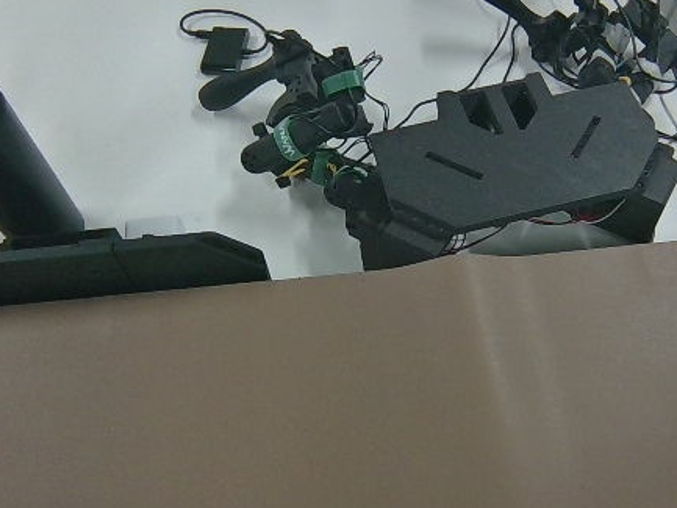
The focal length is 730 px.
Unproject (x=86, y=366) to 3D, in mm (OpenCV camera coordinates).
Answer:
(-189, 86, 565)

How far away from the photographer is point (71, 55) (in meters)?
0.92

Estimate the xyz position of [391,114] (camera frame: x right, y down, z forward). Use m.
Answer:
(0.061, -0.158, 0.833)

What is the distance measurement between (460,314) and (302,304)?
12.5 cm

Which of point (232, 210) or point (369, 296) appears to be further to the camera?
point (232, 210)

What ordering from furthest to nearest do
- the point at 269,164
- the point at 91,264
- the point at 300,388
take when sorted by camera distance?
1. the point at 269,164
2. the point at 91,264
3. the point at 300,388

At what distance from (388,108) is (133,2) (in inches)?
14.75

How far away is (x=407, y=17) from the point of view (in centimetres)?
92.1

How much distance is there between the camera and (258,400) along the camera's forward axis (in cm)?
53.7

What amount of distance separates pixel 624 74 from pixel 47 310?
0.61 metres

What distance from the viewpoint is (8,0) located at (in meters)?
0.98

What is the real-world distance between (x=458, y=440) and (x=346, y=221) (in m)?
0.25

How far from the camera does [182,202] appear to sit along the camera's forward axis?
30.79 inches

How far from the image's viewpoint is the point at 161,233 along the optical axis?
0.76 meters

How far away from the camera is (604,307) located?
0.55 m

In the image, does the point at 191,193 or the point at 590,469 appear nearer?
the point at 590,469

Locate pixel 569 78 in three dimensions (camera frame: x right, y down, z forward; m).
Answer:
(0.266, -0.201, 0.827)

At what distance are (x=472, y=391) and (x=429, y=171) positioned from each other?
0.20m

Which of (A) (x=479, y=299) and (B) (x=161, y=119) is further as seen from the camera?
(B) (x=161, y=119)

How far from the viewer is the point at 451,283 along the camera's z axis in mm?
577

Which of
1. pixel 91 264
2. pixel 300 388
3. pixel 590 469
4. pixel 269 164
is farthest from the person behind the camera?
pixel 269 164

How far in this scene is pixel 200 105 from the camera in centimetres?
86.0

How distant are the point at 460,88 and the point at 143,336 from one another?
476 millimetres
